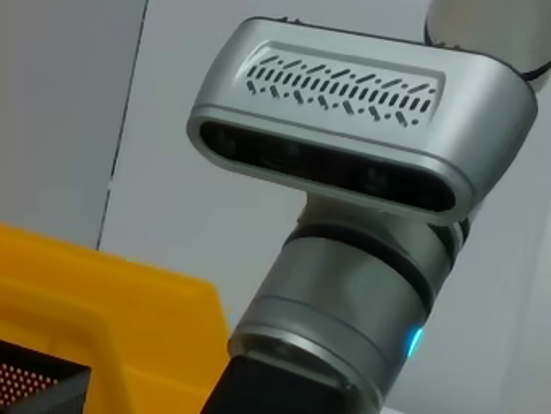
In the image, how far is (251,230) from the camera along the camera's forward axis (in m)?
0.917

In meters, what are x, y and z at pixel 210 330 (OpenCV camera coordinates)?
(-0.036, 0.070, 0.550)

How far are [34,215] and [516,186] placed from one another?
41.0cm

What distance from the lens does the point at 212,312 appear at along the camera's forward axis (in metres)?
0.551

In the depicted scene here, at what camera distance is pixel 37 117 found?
0.803 metres

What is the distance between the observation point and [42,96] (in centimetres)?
80.2

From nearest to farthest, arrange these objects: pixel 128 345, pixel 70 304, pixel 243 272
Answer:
pixel 70 304 → pixel 128 345 → pixel 243 272

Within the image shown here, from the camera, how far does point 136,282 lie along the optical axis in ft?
1.842

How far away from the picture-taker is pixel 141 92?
3.095 feet

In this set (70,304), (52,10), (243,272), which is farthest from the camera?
(243,272)

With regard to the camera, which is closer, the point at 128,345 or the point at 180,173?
the point at 128,345

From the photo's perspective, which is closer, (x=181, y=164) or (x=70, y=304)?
(x=70, y=304)

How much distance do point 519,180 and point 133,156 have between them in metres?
0.357

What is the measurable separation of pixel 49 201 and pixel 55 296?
1.405 ft

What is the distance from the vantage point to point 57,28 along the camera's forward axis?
0.802 metres

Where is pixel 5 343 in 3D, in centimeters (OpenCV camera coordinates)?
(-10.6, 5.4, 38.1)

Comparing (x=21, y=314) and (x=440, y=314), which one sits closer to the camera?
(x=21, y=314)

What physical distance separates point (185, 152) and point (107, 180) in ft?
0.265

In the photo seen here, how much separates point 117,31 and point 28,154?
16.2 centimetres

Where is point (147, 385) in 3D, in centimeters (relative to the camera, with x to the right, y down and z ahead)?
(-7.3, 10.2, 55.6)

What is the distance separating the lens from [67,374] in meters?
0.374

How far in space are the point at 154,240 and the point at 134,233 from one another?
2.1cm

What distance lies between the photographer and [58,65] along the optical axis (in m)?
0.816
